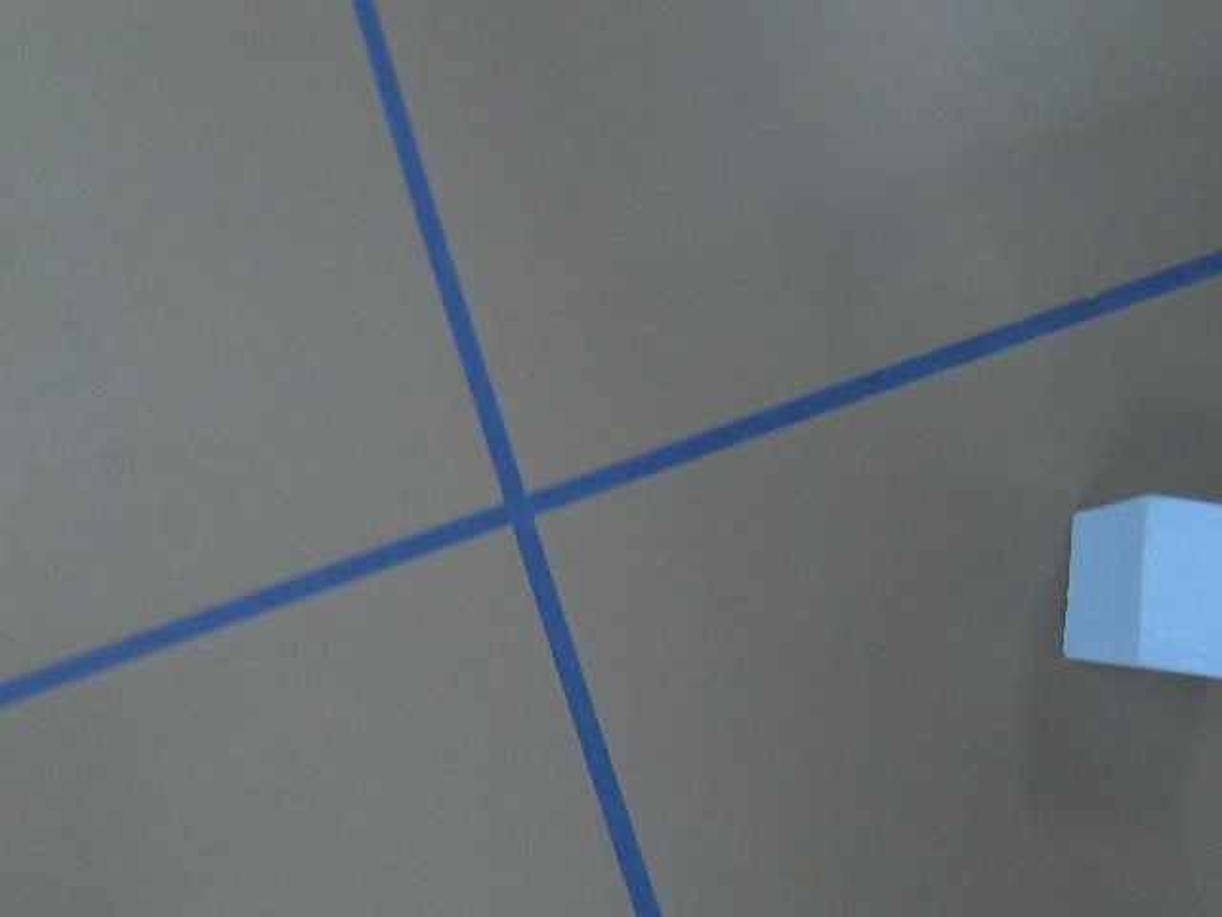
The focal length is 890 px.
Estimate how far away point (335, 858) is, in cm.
36.8
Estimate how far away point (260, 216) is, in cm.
40.6
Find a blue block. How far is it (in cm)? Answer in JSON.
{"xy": [1148, 553], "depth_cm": 31.3}
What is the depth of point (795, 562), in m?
0.376
